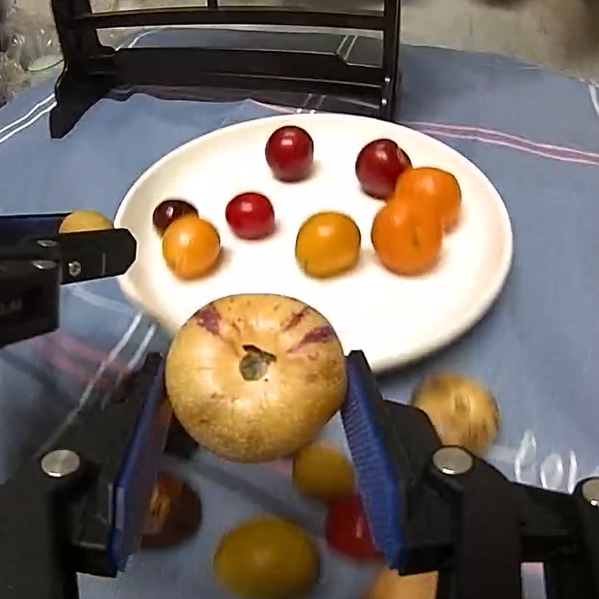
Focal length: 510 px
For a time-of-flight sensor at the lens, would the big tan round fruit at 254,367 or the yellow-green fruit at 267,557 return its echo earlier? Answer the big tan round fruit at 254,367 or the yellow-green fruit at 267,557. the big tan round fruit
Treating the picture as a map oriented with north at the top, which is further south: the yellow-green fruit at 267,557 or the big tan round fruit at 254,367? the yellow-green fruit
If someone wrongly assumed the yellow-green fruit at 267,557 and the big tan round fruit at 254,367 were equally far from the camera, would they underestimate or overestimate how big the yellow-green fruit at 267,557 is compared with the big tan round fruit at 254,367? underestimate
